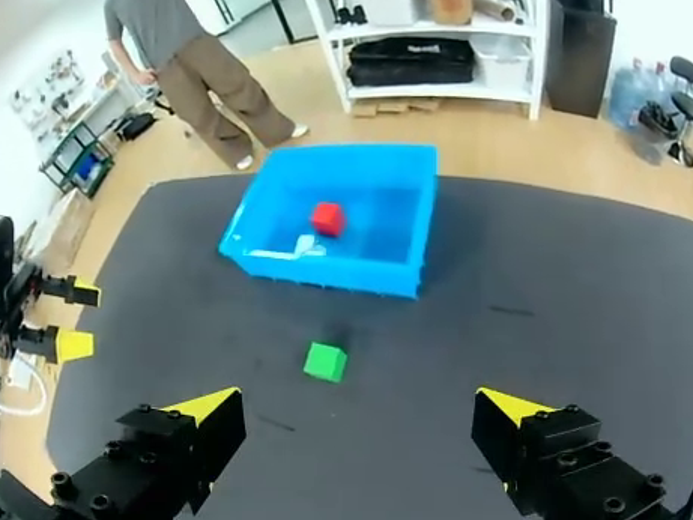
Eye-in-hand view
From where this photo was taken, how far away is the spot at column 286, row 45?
3.052 m
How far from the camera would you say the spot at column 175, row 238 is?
0.499 m
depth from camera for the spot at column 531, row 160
1.271 m
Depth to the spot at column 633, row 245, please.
0.277 m
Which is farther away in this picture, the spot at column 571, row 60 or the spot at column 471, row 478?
the spot at column 571, row 60
